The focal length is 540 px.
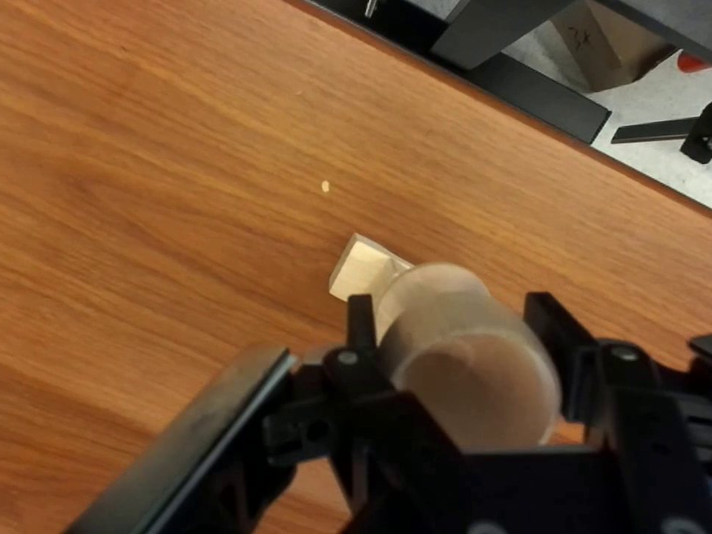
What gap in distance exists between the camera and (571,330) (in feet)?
0.46

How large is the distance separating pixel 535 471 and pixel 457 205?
213mm

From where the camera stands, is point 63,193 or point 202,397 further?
point 63,193

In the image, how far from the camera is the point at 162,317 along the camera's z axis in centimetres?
29.2

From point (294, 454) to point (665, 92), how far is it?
1.16 metres

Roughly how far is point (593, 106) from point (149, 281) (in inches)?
37.00

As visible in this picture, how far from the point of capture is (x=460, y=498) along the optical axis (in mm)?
73

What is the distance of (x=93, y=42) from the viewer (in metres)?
0.27

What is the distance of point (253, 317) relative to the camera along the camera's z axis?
294 mm

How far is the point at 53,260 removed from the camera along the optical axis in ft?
0.94

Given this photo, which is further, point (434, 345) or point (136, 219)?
point (136, 219)

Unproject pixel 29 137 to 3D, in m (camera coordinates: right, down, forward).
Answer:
(-0.163, -0.065, 0.275)

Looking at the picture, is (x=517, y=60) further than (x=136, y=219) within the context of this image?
Yes

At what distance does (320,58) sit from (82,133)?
12.5cm

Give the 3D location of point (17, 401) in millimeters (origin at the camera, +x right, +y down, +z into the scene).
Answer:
(-184, 73, 299)

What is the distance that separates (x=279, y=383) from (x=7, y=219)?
23.7 centimetres

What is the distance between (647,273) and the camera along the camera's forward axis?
300 mm

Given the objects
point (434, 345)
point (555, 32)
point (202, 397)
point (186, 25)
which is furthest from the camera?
point (555, 32)

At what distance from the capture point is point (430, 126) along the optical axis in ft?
0.93

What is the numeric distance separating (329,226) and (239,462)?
0.20m

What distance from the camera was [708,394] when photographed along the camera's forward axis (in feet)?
0.37

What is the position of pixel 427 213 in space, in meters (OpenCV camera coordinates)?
(0.038, -0.028, 0.291)

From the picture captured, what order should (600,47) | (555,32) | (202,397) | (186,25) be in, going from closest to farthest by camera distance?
1. (202,397)
2. (186,25)
3. (600,47)
4. (555,32)
